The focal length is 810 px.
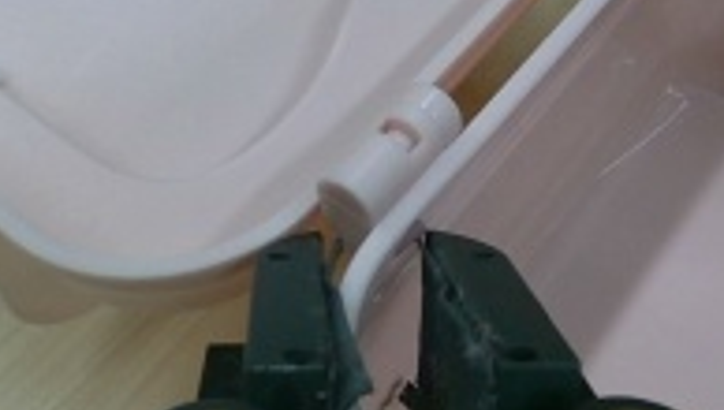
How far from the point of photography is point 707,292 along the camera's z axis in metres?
0.233

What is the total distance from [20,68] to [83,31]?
0.016 metres

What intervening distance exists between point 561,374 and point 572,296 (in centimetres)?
16.4

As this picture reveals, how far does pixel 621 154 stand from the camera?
0.250 meters

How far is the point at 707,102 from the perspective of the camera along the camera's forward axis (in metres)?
0.264

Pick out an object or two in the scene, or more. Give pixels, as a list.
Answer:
- white hinge [389,147]

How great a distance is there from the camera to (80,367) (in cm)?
21.4

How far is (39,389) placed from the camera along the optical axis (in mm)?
210

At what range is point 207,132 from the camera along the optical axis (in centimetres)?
14.6

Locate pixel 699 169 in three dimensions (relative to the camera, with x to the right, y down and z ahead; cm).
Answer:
(10.1, -1.0, 25.2)

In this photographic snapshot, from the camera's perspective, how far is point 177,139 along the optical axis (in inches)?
5.71

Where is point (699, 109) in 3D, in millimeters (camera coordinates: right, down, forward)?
(105, -30, 263)

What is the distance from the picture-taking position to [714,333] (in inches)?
8.91
